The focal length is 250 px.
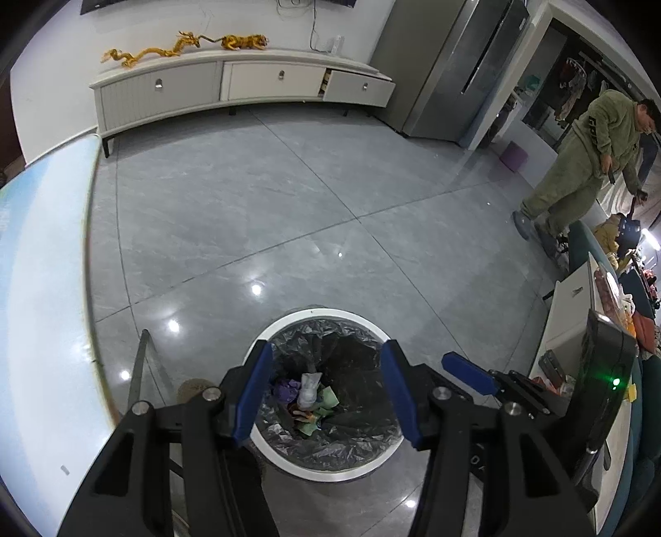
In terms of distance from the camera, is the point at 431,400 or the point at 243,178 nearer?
the point at 431,400

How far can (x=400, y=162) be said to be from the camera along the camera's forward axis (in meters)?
1.313

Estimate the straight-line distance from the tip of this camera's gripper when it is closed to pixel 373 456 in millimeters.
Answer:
248

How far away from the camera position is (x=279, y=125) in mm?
1179

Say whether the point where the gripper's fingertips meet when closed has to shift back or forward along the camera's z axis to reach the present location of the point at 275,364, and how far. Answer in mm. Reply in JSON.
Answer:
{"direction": "forward", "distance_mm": 207}

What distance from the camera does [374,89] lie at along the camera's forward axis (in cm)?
131.3

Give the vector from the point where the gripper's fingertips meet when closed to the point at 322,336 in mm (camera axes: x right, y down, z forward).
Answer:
(-6, 47, 225)

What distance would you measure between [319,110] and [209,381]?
5.564 ft

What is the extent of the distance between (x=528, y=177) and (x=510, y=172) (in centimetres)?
47.5

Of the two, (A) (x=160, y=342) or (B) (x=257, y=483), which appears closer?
(B) (x=257, y=483)

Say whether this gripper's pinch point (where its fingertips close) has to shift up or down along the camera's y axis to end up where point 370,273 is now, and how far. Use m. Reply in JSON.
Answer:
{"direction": "up", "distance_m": 0.051}

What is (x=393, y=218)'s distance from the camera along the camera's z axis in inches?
38.29

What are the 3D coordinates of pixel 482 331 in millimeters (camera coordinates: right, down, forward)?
(570, 193, 794)

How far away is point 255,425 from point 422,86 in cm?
190.0

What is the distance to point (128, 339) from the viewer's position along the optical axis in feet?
1.527

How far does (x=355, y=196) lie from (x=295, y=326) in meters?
0.770

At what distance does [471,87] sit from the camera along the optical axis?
132.0 centimetres

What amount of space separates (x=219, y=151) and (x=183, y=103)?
347 mm

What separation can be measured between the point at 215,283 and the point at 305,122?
1.142 meters

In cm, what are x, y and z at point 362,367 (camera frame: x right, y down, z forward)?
(5.6, 14.1, 38.0)

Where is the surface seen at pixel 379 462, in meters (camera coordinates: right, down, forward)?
(0.069, 0.241, 0.262)

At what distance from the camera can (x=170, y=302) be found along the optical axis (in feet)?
1.819

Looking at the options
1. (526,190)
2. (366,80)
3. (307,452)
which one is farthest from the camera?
(526,190)

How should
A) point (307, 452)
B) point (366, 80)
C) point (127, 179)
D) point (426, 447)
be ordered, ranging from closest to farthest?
point (426, 447)
point (307, 452)
point (127, 179)
point (366, 80)

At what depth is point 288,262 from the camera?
0.719 meters

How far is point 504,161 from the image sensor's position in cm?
246.9

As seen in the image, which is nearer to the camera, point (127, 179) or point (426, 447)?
point (426, 447)
